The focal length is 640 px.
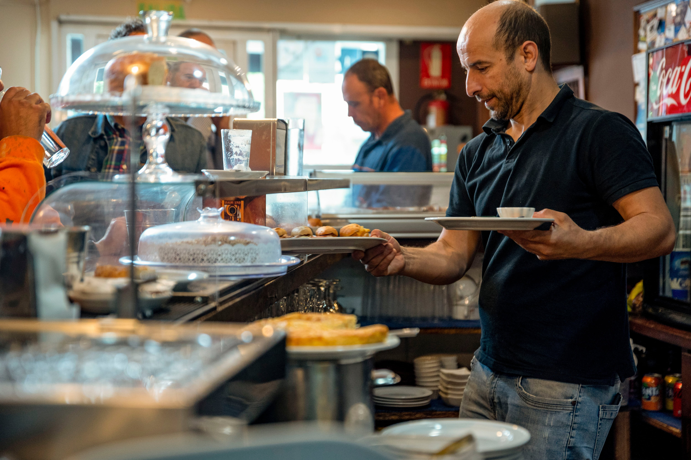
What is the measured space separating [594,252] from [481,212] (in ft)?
1.51

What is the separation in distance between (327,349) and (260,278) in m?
0.58

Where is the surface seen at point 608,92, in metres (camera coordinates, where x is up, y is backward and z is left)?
(0.91, -4.28, -1.75)

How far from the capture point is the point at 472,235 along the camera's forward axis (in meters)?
2.17

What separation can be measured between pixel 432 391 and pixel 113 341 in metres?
2.47

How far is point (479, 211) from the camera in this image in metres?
2.03

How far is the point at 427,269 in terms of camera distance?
2055 millimetres

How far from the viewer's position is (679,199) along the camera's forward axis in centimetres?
299

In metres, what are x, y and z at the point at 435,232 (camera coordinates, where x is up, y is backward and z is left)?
(-0.01, -3.13, -0.44)

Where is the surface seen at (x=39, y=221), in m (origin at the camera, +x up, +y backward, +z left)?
(0.02, -1.26, 0.60)

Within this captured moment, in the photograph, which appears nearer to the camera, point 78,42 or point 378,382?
point 378,382

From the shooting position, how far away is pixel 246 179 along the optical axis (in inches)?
52.6

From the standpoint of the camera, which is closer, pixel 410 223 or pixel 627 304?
pixel 627 304

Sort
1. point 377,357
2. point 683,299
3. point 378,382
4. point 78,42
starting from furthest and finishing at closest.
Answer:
point 78,42 > point 377,357 > point 683,299 > point 378,382

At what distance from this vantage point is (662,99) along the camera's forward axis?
2953 mm

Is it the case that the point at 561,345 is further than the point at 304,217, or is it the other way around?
the point at 304,217

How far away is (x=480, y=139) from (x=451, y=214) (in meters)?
0.27

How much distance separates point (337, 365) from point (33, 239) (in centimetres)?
51

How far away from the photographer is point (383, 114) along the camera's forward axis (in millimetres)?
4188

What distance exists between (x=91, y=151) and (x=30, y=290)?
204 cm

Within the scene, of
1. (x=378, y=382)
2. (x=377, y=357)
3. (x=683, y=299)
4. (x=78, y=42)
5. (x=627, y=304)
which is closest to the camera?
(x=378, y=382)

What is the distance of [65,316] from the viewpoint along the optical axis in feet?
3.35

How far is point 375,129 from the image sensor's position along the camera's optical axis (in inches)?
168
